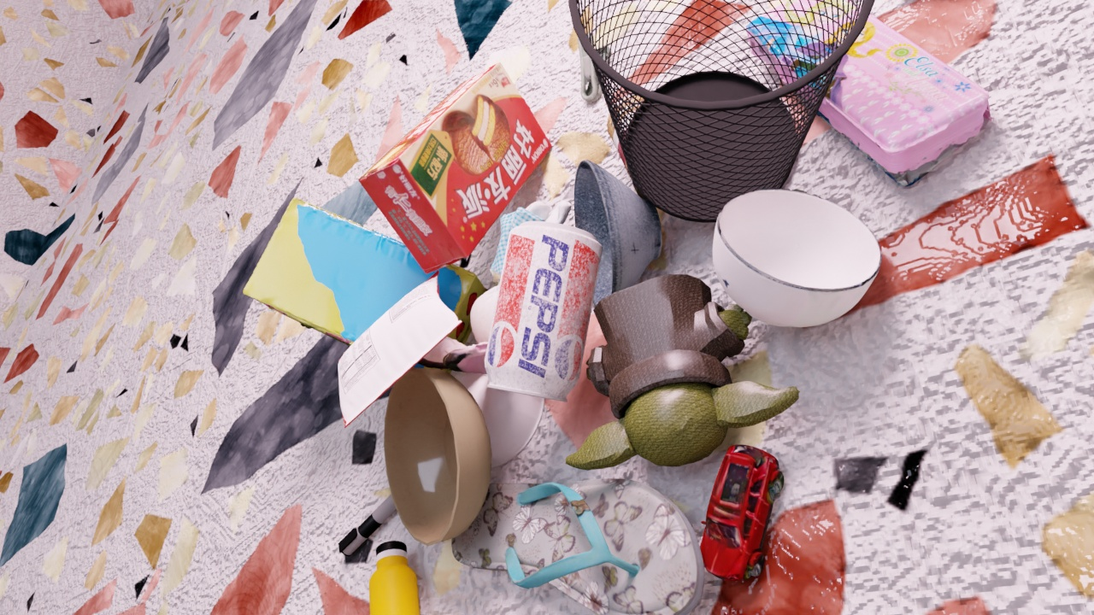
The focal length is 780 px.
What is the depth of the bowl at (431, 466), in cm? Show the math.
Edge pixels: (437, 369), (436, 543)
Actual size ≈ 15.3 cm
Size in the image = √((437 - 436)² + (543 - 369)²) = 174 px
Depth = focal length · actual size / size in the image = 780 · 15.3 / 174 = 68.6 cm
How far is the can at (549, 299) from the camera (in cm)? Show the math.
Edge pixels: (558, 223), (525, 394)
Actual size ≈ 14.2 cm
Size in the image = √((558 - 525)² + (394 - 223)²) = 174 px
Depth = focal length · actual size / size in the image = 780 · 14.2 / 174 = 63.7 cm
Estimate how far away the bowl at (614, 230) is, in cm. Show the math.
Edge pixels: (587, 160), (618, 291)
Actual size ≈ 11.9 cm
Size in the image = √((618 - 587)² + (291 - 160)²) = 135 px
Depth = focal length · actual size / size in the image = 780 · 11.9 / 135 = 68.8 cm
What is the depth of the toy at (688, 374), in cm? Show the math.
Edge pixels: (594, 386), (795, 387)
Actual size ≈ 15.3 cm
Size in the image = √((795 - 594)² + (387 - 386)²) = 201 px
Depth = focal length · actual size / size in the image = 780 · 15.3 / 201 = 59.4 cm
